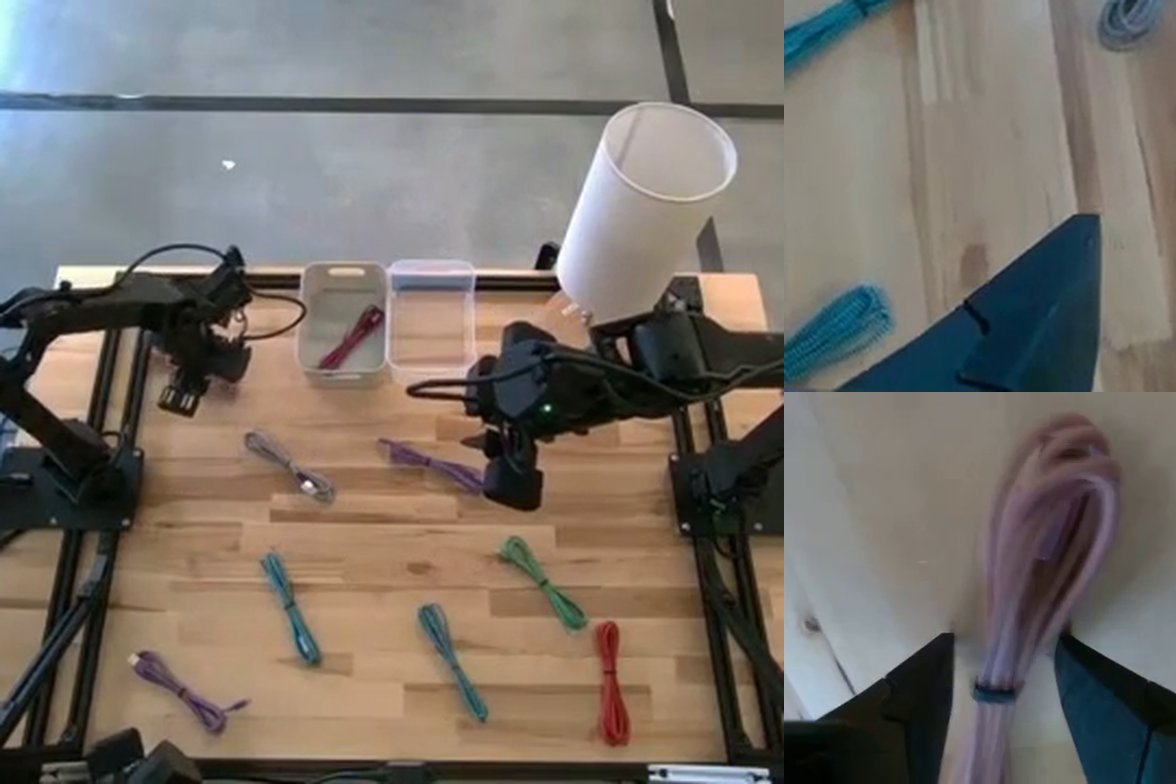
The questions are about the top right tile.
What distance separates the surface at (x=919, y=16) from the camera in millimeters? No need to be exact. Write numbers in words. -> four hundred seventy-eight millimetres
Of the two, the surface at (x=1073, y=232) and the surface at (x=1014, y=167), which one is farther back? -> the surface at (x=1014, y=167)
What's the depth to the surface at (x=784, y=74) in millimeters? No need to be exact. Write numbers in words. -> four hundred eighty-six millimetres
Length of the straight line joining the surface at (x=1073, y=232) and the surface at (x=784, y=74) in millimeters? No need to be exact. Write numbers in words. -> four hundred eighteen millimetres
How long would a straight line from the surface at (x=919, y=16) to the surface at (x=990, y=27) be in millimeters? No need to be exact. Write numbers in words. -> forty-nine millimetres
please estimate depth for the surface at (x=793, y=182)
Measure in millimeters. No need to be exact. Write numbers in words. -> four hundred sixty-nine millimetres
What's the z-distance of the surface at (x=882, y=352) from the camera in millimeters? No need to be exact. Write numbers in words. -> four hundred thirty-six millimetres
